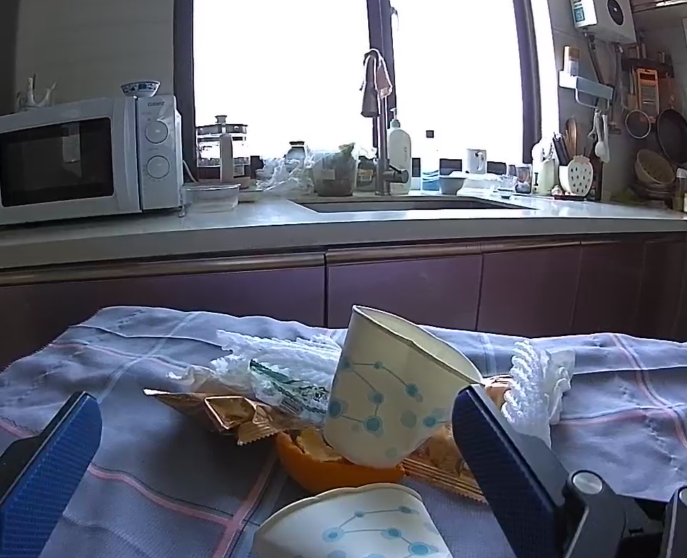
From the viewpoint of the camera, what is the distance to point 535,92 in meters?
1.663

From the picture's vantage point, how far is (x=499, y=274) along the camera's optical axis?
3.003 feet

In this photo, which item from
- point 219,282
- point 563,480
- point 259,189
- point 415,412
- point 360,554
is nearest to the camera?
point 563,480

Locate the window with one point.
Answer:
(357,19)

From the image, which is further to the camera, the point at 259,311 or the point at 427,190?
the point at 427,190

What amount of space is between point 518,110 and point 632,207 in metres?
0.639

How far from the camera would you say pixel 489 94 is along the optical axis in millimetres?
1622

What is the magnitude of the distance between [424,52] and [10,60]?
4.715 ft

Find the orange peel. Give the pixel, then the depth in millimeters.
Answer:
(346, 472), 232 millimeters

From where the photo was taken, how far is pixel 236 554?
192 mm

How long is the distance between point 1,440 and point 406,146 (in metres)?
1.321

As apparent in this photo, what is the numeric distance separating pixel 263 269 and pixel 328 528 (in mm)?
601

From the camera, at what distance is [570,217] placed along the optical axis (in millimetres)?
970

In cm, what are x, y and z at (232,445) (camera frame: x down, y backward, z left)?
(11.9, -28.4, 7.6)

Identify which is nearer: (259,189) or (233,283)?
(233,283)

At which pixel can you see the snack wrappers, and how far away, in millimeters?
(233,411), 271 millimeters

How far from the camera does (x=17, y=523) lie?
2.16 inches

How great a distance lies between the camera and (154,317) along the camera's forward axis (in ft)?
1.605

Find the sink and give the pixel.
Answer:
[413, 202]

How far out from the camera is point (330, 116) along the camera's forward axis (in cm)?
141.5

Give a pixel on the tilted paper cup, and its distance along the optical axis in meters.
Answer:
[385,386], 0.227 meters

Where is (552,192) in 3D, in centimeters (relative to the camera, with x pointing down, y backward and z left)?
(-34.6, -161.9, -87.4)
